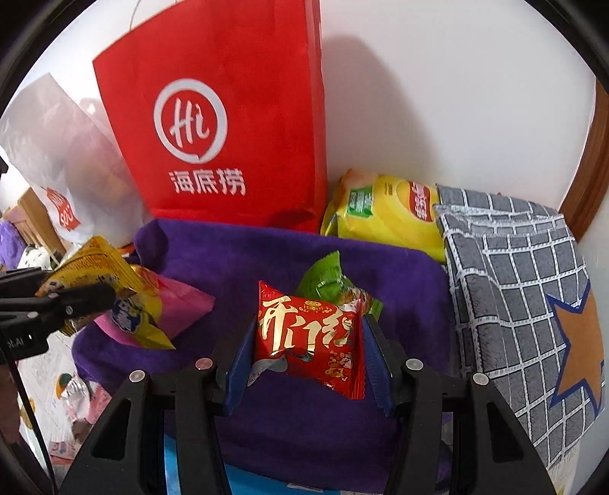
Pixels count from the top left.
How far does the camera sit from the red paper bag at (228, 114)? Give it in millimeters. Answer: ~150 millimeters
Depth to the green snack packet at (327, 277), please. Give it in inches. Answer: ~6.7 inches
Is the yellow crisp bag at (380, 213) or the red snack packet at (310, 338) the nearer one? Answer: The red snack packet
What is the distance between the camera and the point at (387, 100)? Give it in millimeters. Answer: ~221 millimeters
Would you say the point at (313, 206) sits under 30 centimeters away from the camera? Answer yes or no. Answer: Yes
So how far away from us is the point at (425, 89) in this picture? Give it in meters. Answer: ~0.198 meters
